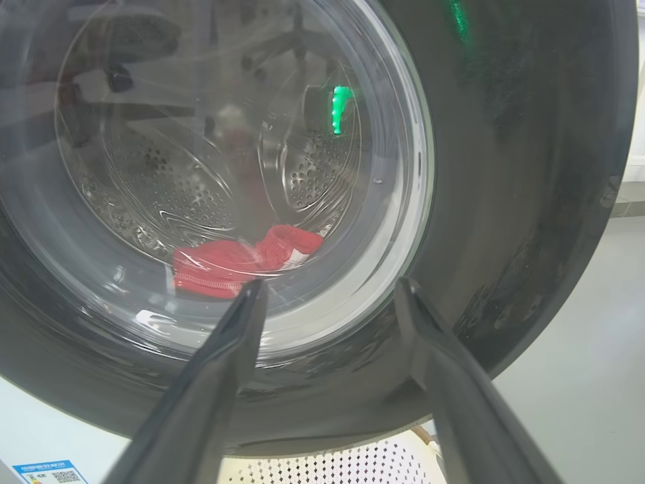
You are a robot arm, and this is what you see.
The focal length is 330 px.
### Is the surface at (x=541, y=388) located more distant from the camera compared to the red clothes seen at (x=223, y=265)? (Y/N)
Y.

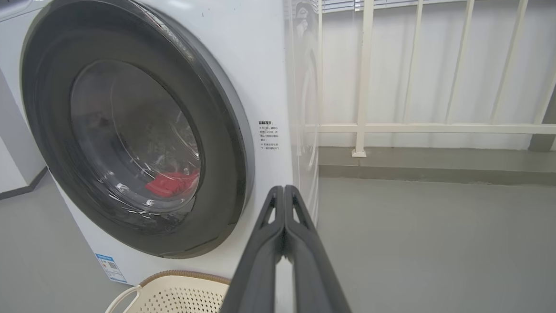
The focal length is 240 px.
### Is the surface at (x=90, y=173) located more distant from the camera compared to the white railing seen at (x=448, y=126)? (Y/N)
N.

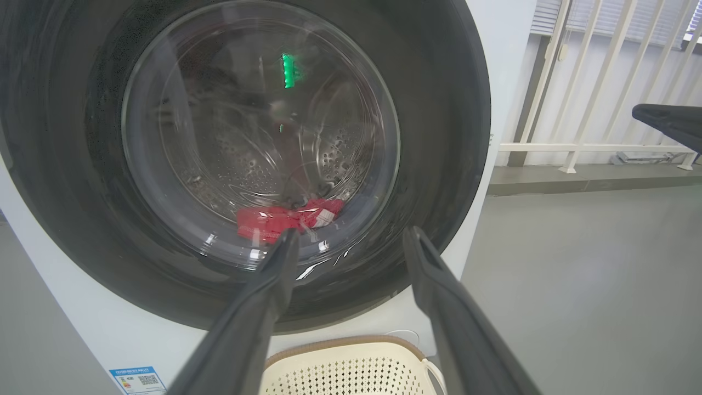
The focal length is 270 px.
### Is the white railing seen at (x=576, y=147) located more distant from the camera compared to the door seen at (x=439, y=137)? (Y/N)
Y.

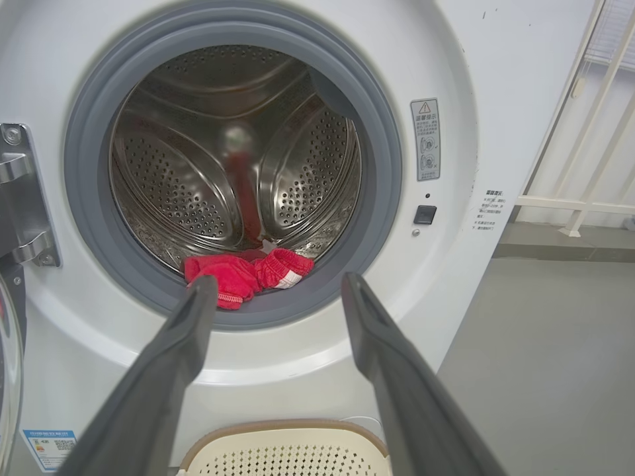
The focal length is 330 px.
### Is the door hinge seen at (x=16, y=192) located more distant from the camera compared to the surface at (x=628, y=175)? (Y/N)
N.

